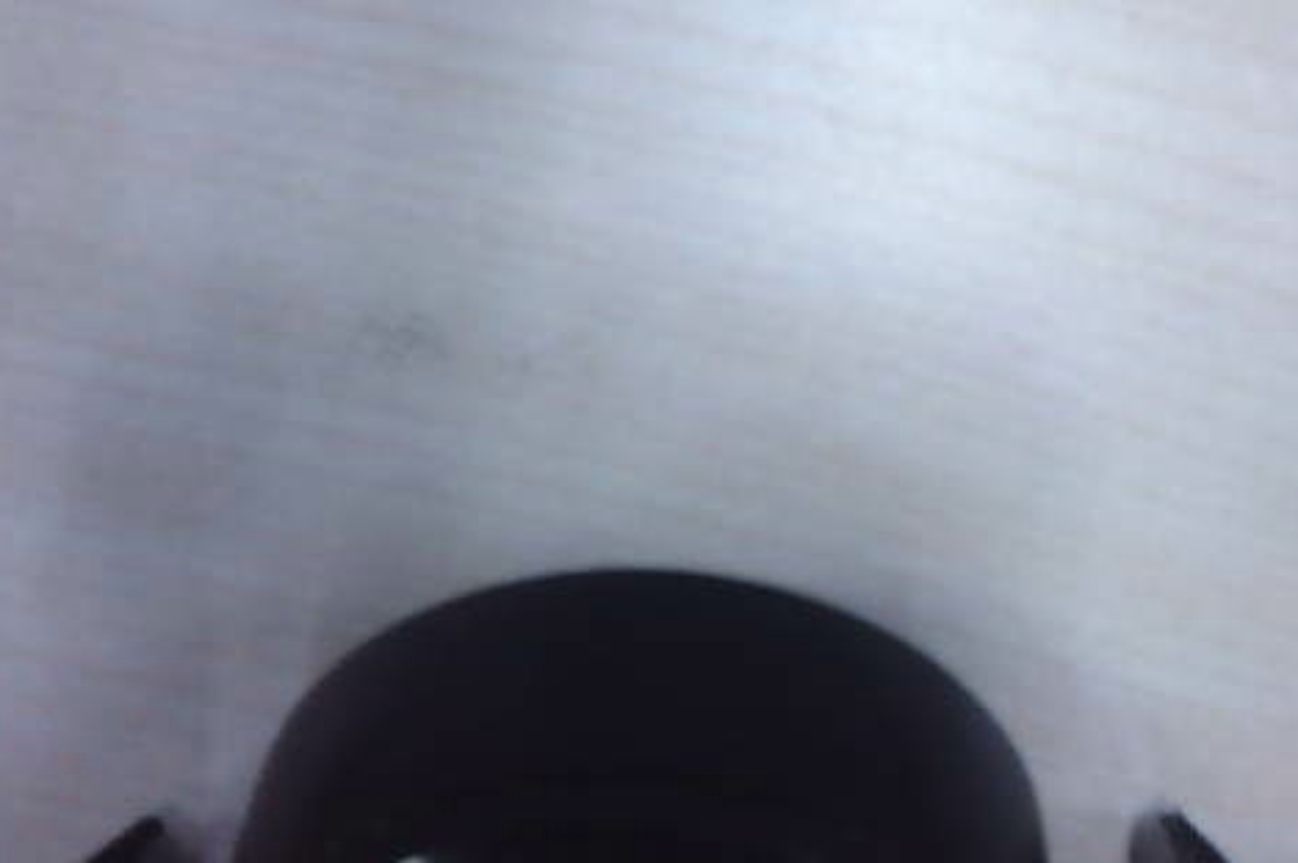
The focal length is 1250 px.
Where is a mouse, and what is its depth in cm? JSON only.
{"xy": [624, 800], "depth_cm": 7.3}
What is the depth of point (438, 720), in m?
0.081
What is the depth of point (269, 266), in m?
0.101
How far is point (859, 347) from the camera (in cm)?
10.1
